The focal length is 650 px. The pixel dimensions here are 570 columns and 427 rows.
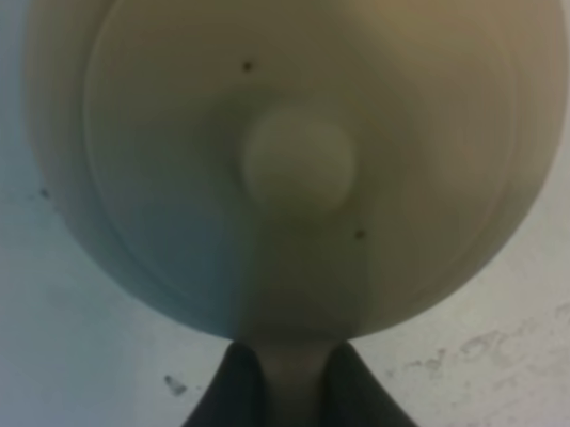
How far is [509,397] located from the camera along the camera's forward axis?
0.678ft

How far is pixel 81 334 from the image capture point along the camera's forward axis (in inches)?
8.24

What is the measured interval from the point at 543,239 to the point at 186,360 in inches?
4.51

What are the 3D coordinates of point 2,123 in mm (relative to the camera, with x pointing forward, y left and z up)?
(189, 82, 26)

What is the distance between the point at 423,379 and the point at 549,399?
39 mm

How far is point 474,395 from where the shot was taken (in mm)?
207

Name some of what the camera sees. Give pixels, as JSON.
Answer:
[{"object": "brown teapot", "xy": [296, 144]}]

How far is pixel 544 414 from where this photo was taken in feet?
0.681

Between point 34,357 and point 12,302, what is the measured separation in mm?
20

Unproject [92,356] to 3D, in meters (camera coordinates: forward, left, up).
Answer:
(0.211, 0.062, -0.046)

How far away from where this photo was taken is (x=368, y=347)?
0.204 meters

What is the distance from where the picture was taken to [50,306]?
0.680 ft

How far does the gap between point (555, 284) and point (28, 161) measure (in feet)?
0.521

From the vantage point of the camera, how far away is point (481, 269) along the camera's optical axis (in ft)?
0.621

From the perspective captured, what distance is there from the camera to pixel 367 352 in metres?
0.205
